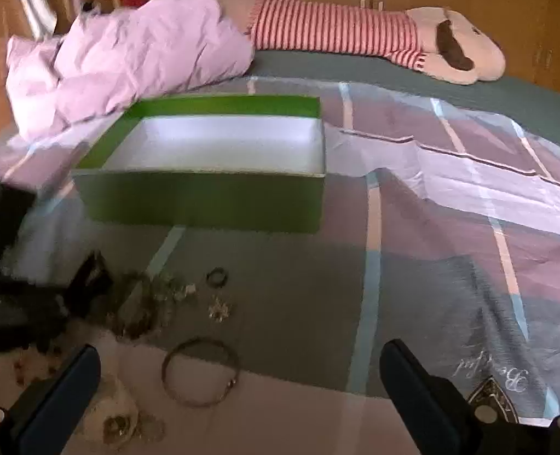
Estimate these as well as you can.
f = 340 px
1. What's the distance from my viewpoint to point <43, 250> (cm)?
roughly 32.3 cm
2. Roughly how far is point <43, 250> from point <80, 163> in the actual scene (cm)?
roughly 11.2 cm
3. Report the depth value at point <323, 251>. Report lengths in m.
roughly 0.335 m
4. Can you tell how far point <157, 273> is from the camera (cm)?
roughly 30.8 cm
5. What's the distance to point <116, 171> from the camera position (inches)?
roughly 12.2 in
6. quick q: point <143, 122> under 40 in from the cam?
yes
